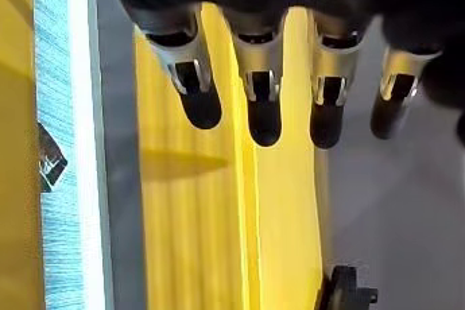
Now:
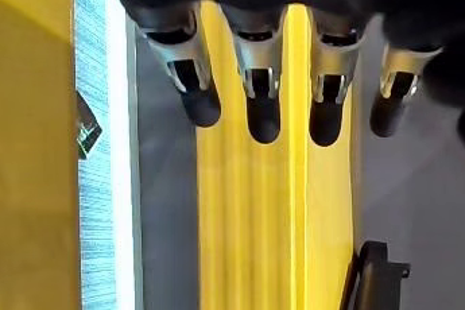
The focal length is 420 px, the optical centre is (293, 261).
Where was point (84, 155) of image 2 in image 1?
[48, 188]
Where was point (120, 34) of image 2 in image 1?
[85, 65]
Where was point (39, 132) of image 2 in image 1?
[0, 168]
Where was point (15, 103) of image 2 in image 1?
out of view
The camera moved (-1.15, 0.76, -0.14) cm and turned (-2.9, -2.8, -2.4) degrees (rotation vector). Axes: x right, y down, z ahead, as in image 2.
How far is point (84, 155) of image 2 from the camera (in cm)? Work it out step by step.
In image 1: (48, 188)
Lens distortion: small
With the camera's turn undone = (48, 188) rotated by (2.9, 2.8, 2.4) degrees = (76, 158)
Disparity in x = 76 − 84 = -8 px, too small to triangulate
Depth ≈ 74.1 cm
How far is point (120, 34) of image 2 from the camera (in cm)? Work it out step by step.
In image 1: (85, 65)
Lens distortion: small
With the camera's turn undone = (85, 65) rotated by (2.9, 2.8, 2.4) degrees = (114, 35)
Disparity in x = 114 − 120 = -6 px, too small to triangulate
Depth ≈ 82.3 cm
